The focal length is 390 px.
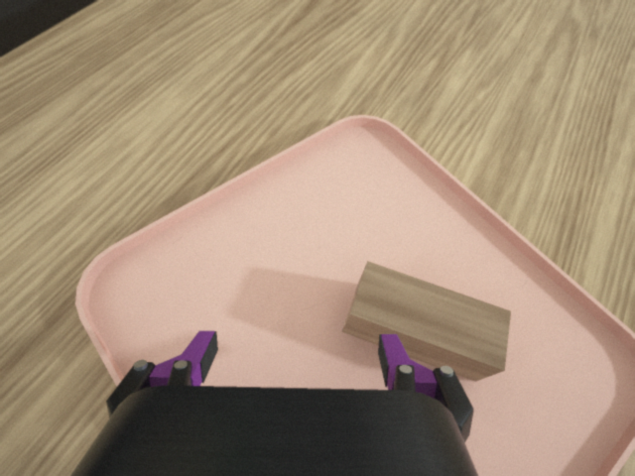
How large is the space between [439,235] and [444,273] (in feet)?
0.087

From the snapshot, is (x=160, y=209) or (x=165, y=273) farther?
(x=160, y=209)

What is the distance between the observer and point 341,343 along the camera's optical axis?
8.33 inches

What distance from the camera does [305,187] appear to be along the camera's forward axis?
0.854ft

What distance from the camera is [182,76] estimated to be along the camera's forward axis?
1.010 ft

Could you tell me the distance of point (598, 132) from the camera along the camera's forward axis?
0.312 m

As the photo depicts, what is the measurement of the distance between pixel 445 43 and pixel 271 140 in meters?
0.199

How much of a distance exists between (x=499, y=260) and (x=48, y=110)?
1.081ft

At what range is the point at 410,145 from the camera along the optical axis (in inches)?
10.91

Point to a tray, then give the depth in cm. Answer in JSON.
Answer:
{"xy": [306, 269], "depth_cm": 23.2}

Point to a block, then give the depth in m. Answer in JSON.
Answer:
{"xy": [430, 322], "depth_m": 0.188}

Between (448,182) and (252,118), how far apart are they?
0.495ft

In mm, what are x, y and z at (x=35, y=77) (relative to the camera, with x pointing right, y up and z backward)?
(-215, 122, -296)

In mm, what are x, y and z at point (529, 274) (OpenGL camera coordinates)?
(132, -23, -241)

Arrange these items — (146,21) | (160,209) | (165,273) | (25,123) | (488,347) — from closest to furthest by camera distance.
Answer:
(488,347) < (165,273) < (160,209) < (25,123) < (146,21)

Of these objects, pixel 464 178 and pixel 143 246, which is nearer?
pixel 143 246

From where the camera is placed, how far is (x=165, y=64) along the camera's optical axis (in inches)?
12.32

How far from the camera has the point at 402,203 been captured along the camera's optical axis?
0.260 metres

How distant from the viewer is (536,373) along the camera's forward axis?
0.212 m
